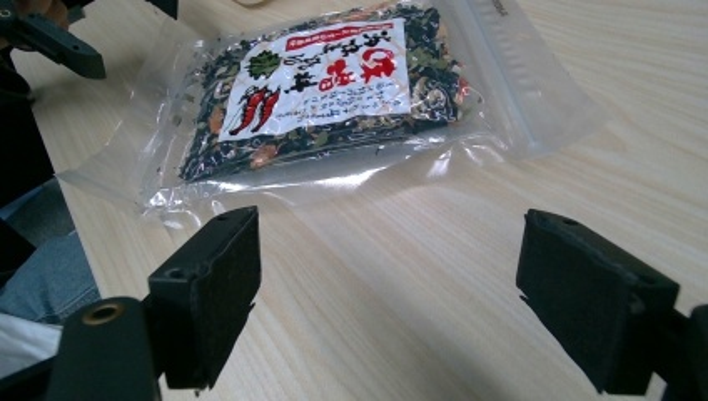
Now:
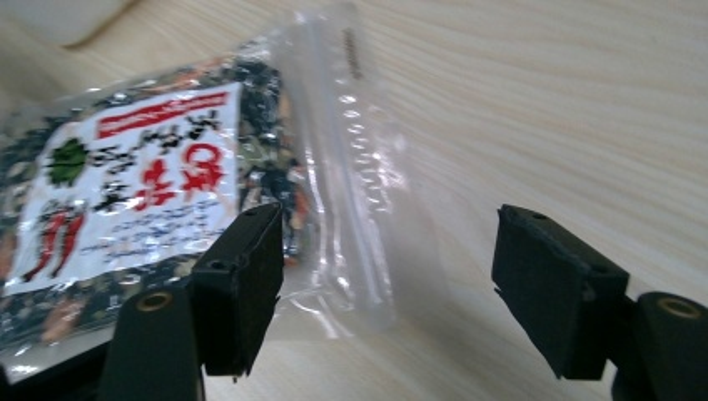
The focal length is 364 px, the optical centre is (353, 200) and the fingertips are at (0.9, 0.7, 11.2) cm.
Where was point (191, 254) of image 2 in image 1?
[370, 115]
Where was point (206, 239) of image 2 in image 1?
[383, 107]
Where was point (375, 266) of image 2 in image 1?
[530, 125]
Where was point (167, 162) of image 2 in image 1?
[348, 61]
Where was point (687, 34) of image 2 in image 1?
out of view
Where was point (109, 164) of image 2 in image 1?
[298, 64]
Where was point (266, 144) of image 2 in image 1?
[427, 53]
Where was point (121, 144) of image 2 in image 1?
[307, 53]
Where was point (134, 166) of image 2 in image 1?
[320, 63]
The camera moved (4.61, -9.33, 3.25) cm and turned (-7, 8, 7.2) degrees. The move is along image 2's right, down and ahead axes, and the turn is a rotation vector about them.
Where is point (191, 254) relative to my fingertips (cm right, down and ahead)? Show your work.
Same point in image 1: (370, 115)
Lens distortion: small
Corrected for the turn = (370, 115) rotated by (7, -8, -7.2) degrees = (305, 68)
Shift in y = 68 − 254 = -186 px
Pixels from centre = 68 − 200 = -132 px
Depth = (focal length × move down − pixels from centre × move ahead) / shift = (364 × (-9.33) − (-132) × 3.25) / (-186) = (-3396.12 − (-429)) / (-186) = -2967.12 / (-186) = 16.0 cm
Right of the camera = (x − centre x) × depth / focal length = (191 − 353) × 16.0 / 364 = -7.1 cm
Down from the camera = (y − centre y) × depth / focal length = (254 − 200) × 16.0 / 364 = 2.4 cm
Offset = (right, down, depth) − fingertips = (-7.1, 2.4, 16.0) − (0.9, 0.7, 11.2) = (-8.0, 1.7, 4.8) cm
Is that point where the fingertips would close? no
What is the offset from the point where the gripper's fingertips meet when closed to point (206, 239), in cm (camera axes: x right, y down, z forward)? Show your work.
Same point in image 1: (383, 107)
Lens distortion: small
Corrected for the turn = (383, 107) rotated by (7, -8, -7.2) degrees = (317, 58)
Shift in y = 58 − 239 = -181 px
Pixels from centre = 58 − 200 = -142 px
Depth = (focal length × move down − pixels from centre × move ahead) / shift = (364 × (-9.33) − (-142) × 3.25) / (-181) = (-3396.12 − (-461.5)) / (-181) = -2934.62 / (-181) = 16.2 cm
Right of the camera = (x − centre x) × depth / focal length = (206 − 353) × 16.2 / 364 = -6.5 cm
Down from the camera = (y − centre y) × depth / focal length = (239 − 200) × 16.2 / 364 = 1.7 cm
Offset = (right, down, depth) − fingertips = (-6.5, 1.7, 16.2) − (0.9, 0.7, 11.2) = (-7.4, 1.0, 5.0) cm
Is that point where the fingertips would close? no
